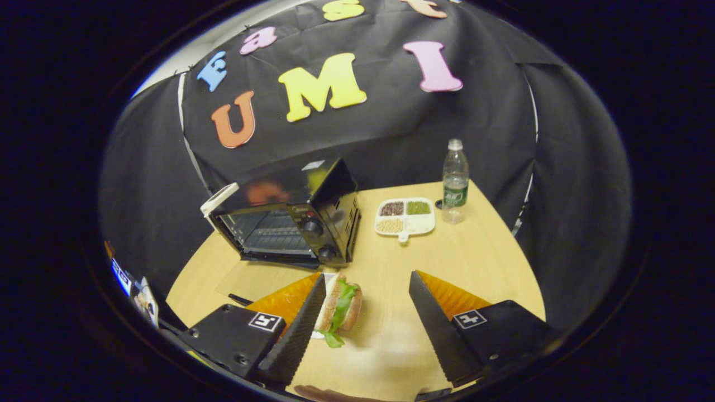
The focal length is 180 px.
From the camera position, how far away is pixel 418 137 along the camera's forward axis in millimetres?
614

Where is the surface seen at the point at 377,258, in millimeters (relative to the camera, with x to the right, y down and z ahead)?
(40, 136, 383)

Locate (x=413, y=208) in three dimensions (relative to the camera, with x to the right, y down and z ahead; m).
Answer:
(0.155, 0.012, 0.503)

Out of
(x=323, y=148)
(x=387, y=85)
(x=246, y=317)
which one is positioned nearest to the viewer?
(x=246, y=317)

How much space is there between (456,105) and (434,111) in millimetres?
106

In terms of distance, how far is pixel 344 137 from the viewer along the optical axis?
2.120 ft

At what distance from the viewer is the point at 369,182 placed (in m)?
0.752

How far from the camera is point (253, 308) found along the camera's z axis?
0.247 feet

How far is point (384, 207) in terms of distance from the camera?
54.0 cm

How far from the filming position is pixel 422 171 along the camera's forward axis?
2.285ft

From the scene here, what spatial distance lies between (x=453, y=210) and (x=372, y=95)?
521 millimetres

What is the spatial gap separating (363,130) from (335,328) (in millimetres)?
668

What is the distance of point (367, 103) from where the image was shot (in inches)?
21.98

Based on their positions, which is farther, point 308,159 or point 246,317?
point 308,159

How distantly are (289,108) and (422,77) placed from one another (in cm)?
53.3

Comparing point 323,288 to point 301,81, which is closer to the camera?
point 323,288

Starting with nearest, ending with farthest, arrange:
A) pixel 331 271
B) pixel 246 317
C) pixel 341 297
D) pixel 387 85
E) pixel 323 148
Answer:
pixel 246 317
pixel 341 297
pixel 331 271
pixel 387 85
pixel 323 148

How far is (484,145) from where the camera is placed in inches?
22.88

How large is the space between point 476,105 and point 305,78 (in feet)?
2.239

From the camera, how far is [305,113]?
1.966 feet

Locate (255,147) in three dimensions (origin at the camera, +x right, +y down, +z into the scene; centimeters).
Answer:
(-47.7, -30.1, 68.6)

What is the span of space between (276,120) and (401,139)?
0.518 metres
